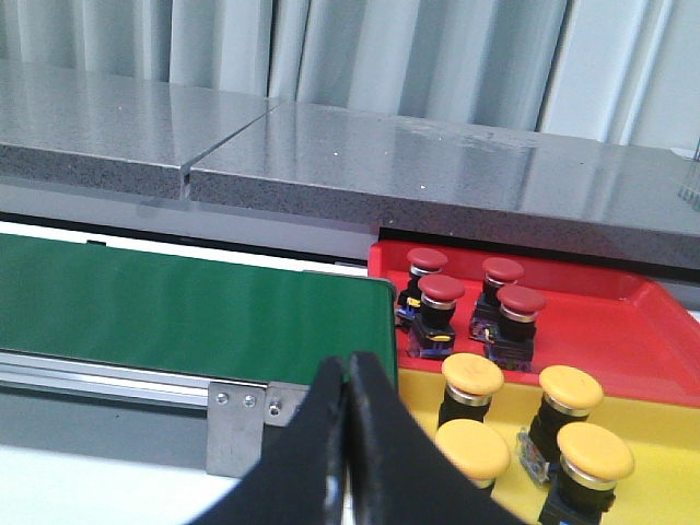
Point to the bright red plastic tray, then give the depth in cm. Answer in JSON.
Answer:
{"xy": [613, 329], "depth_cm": 56.1}

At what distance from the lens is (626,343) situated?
0.54 metres

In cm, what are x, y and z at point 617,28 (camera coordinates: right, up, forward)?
(54.8, 44.7, 110.0)

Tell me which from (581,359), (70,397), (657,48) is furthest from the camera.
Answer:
(657,48)

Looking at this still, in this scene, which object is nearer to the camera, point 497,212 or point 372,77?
point 497,212

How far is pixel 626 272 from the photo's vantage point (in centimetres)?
61.6

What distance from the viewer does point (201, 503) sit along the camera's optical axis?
31.5cm

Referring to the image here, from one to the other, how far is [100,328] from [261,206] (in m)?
0.29

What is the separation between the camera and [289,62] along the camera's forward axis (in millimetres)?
1184

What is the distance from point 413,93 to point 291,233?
73.0cm

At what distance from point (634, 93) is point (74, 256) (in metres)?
1.12

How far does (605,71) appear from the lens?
1.13m

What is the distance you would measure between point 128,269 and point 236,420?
0.550 feet

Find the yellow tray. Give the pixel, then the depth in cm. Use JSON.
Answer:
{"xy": [667, 439], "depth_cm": 40.2}

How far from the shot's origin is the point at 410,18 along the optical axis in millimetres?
1152

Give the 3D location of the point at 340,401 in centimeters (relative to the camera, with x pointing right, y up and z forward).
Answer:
(-0.1, -2.6, 9.3)

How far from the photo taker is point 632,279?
2.015 feet

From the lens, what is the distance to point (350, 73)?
1.25 meters

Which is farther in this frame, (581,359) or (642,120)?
(642,120)
